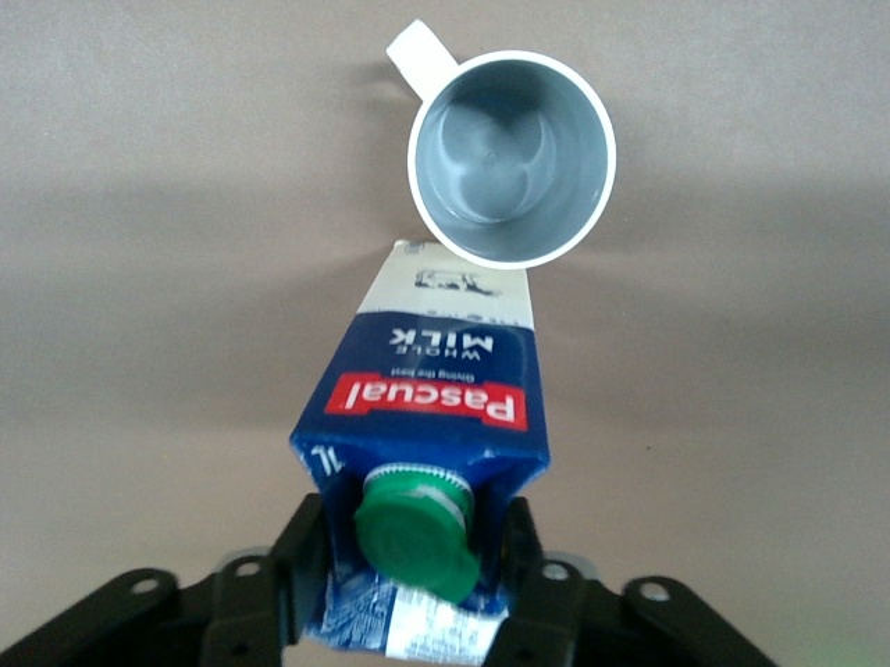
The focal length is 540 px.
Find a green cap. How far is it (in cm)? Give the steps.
Location: (415, 513)
Endpoints: (406, 583), (439, 468)
Apparent size = √((439 − 406)² + (583 − 468)²) = 120 px
Real size ≈ 3.1 cm
Depth = focal length × real size / apparent size = 540 × 3.1 / 120 = 13.9 cm
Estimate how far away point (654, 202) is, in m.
0.31
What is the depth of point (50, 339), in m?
0.34
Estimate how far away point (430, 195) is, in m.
0.26
